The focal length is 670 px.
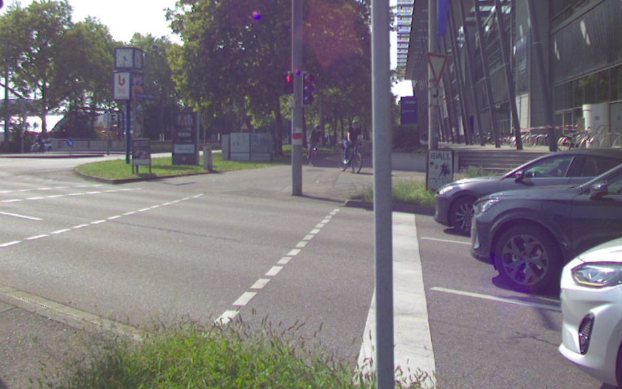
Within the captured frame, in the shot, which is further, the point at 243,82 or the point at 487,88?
the point at 487,88

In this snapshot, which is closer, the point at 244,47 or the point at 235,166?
the point at 235,166

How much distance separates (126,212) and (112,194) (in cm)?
488

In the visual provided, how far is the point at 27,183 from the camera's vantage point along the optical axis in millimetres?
22901

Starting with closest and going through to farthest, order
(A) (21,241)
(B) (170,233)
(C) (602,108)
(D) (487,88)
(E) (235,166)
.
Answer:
(A) (21,241)
(B) (170,233)
(E) (235,166)
(C) (602,108)
(D) (487,88)

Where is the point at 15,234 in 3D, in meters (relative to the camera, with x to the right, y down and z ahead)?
(-4.65, 0.60, 10.85)

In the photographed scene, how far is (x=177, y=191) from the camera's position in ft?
66.5

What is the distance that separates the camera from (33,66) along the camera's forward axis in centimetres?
7379

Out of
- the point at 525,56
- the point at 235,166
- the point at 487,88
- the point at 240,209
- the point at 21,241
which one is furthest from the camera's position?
the point at 525,56

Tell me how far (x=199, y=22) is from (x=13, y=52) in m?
42.0

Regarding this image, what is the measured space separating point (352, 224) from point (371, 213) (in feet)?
7.73

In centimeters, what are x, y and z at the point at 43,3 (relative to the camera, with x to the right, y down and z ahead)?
(-3159, -2190, 7851)

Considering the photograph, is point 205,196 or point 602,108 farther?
point 602,108

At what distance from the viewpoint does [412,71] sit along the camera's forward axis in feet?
6.70

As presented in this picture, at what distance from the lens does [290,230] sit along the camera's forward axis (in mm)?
11572

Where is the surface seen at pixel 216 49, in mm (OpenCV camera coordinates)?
(-6178, -9209, 43291)

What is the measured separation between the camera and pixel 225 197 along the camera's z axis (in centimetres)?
1854

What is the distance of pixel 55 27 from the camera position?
2981 inches

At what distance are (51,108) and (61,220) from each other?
238 ft

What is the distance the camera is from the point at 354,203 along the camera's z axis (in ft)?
50.6

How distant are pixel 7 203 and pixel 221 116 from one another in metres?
30.1

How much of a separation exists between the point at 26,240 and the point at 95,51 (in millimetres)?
72074

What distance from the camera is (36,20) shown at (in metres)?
75.4
